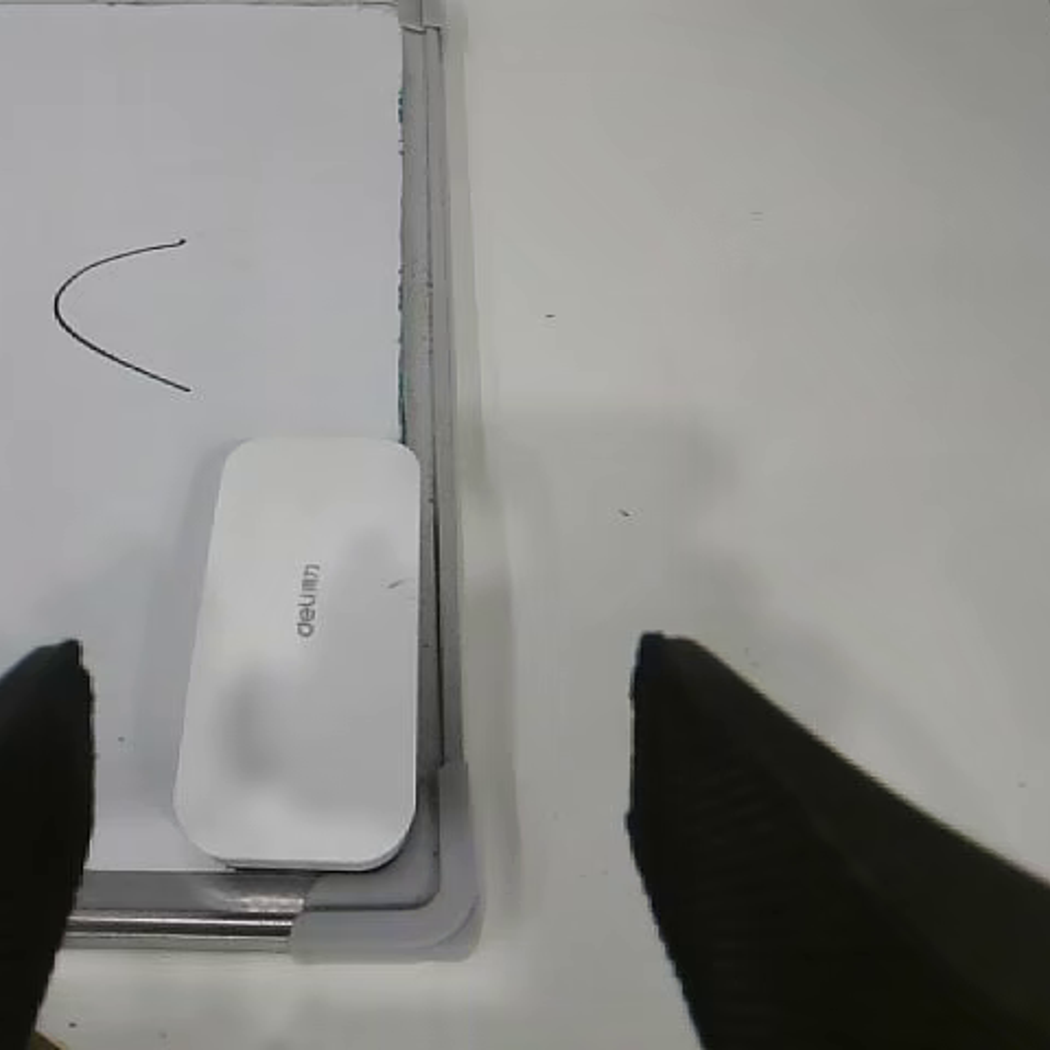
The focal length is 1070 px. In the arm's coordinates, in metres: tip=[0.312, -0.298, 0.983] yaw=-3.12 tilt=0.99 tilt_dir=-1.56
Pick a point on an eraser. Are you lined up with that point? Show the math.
Eraser: pixel (302, 648)
Where the gripper would land, going straight down: (341, 974)
Gap right in the image ≈ -0.010 m
Gap up in the image ≈ 0.075 m
Image right, in the arm's axes = (cos(yaw), sin(yaw)) = (cos(-3.12), sin(-3.12)) = (-1.000, -0.022)
Image up, in the arm's axes = (-sin(yaw), cos(yaw)) = (0.022, -1.000)
Move = gap right · image right + gap up · image up = -0.010 · (-1.000, -0.022) + 0.075 · (0.022, -1.000) = (0.012, -0.075) m
New position = tip + move = (0.312, -0.298) + (0.012, -0.075) = (0.324, -0.373) m
Length of the move = √(0.012² + (-0.075)²) = 0.076 m
Lined up (within 0.02 m)? 0.076 ≥ 0.02, so no
